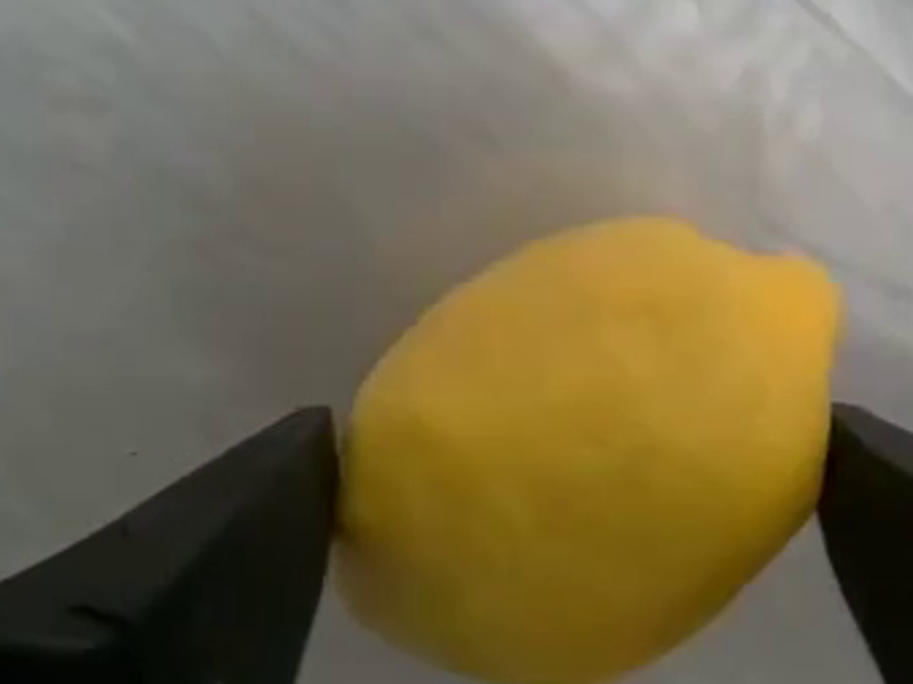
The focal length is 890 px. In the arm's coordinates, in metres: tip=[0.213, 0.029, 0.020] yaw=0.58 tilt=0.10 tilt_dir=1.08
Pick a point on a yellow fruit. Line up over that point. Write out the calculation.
Yellow fruit: at (585, 442)
Where the gripper would land: (574, 447)
Gap right in the image ≈ -0.002 m
Gap up in the image ≈ 0.008 m
Image right, in the arm's axes = (cos(yaw), sin(yaw)) = (cos(0.58), sin(0.58)) = (0.836, 0.548)
Image up, in the arm's axes = (-sin(yaw), cos(yaw)) = (-0.548, 0.836)
Move = gap right · image right + gap up · image up = -0.002 · (0.836, 0.548) + 0.008 · (-0.548, 0.836) = (-0.006, 0.006) m
Goal = tip + move = (0.213, 0.029) + (-0.006, 0.006) = (0.207, 0.035) m
Length of the move = √((-0.006)² + 0.006²) = 0.008 m
Lined up before the move (within 0.02 m)? 0.008 < 0.02, so yes
